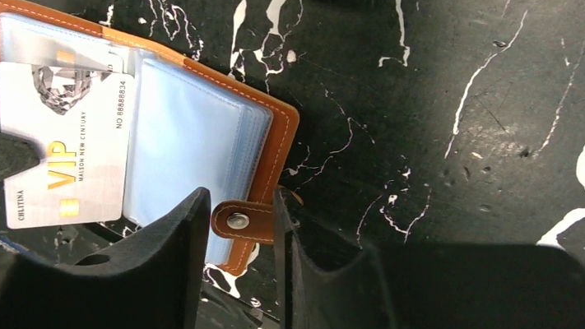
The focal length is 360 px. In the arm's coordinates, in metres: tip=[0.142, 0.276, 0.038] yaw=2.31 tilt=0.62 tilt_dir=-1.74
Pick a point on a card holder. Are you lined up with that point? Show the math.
Card holder: pixel (256, 104)
Going straight down, the gripper lands at: (249, 185)
Error right in the picture ≈ 0.002 m
Error up in the picture ≈ 0.036 m
Picture right, in the arm's axes = (cos(yaw), sin(yaw)) = (cos(2.31), sin(2.31)) = (-0.674, 0.739)
Picture up, in the arm's axes = (-sin(yaw), cos(yaw)) = (-0.739, -0.674)
Move = error right · picture right + error up · picture up = 0.002 · (-0.674, 0.739) + 0.036 · (-0.739, -0.674) = (-0.028, -0.023) m
New position = tip + move = (0.142, 0.276) + (-0.028, -0.023) = (0.114, 0.253) m
Length of the move = √((-0.028)² + (-0.023)²) = 0.036 m
Lined up (within 0.02 m)? 0.036 ≥ 0.02, so no
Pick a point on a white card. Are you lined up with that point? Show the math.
White card: pixel (64, 106)
Going straight down, the gripper lands at: (249, 185)
Error right in the picture ≈ -0.084 m
Error up in the picture ≈ 0.031 m
Picture right, in the arm's axes = (cos(yaw), sin(yaw)) = (cos(2.31), sin(2.31)) = (-0.674, 0.739)
Picture up, in the arm's axes = (-sin(yaw), cos(yaw)) = (-0.739, -0.674)
Move = error right · picture right + error up · picture up = -0.084 · (-0.674, 0.739) + 0.031 · (-0.739, -0.674) = (0.034, -0.083) m
New position = tip + move = (0.142, 0.276) + (0.034, -0.083) = (0.176, 0.193) m
Length of the move = √(0.034² + (-0.083)²) = 0.090 m
Lined up (within 0.02 m)? 0.090 ≥ 0.02, so no
